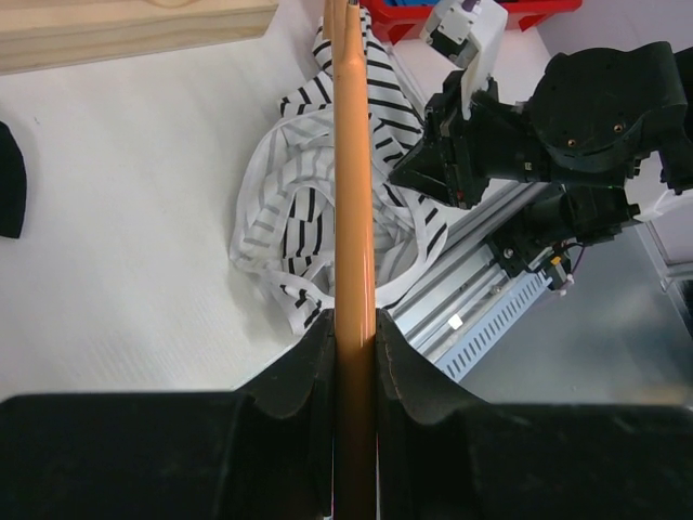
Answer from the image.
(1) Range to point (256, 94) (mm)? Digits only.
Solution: 440
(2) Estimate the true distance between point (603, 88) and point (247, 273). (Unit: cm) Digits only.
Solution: 31.5
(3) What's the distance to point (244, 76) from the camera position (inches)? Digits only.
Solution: 17.2
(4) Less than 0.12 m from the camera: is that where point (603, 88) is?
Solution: No.
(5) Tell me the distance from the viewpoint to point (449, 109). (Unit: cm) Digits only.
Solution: 31.5
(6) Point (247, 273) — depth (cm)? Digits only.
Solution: 40.5
